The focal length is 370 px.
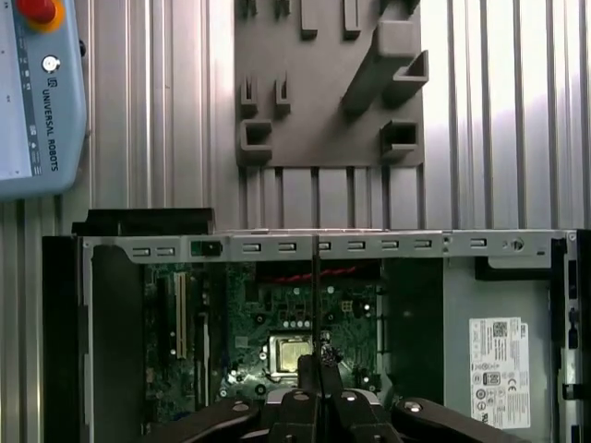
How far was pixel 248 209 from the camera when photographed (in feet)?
1.306

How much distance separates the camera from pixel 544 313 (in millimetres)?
254

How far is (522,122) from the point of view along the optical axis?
1.360 ft

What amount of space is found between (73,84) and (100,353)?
25.6cm

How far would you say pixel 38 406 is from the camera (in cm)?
38.7

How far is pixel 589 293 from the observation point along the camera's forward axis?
0.245 meters

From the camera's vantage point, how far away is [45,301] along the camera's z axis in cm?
22.4

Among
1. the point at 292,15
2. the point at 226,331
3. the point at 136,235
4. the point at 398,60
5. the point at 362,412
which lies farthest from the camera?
the point at 292,15

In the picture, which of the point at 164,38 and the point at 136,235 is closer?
the point at 136,235

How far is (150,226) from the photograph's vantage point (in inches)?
9.74

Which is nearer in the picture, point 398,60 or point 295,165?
point 398,60

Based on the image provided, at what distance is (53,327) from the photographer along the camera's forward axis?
224 millimetres

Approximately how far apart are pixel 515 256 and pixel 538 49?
31.6 cm

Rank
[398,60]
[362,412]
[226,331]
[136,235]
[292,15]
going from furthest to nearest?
[292,15] → [226,331] → [398,60] → [136,235] → [362,412]

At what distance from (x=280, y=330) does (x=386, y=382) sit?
13.4 cm

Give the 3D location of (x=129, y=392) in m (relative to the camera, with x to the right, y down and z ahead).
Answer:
(-0.150, 0.152, 0.331)

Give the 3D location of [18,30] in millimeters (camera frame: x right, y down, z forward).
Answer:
(-268, -190, 352)

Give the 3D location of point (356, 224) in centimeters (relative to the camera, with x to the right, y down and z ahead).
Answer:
(6.9, -0.2, 40.4)

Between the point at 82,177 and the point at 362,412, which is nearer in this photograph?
the point at 362,412

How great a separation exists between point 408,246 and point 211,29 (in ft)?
1.068

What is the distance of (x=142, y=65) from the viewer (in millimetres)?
394

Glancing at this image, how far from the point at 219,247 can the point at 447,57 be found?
35.2 cm

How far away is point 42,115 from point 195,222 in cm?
22.6
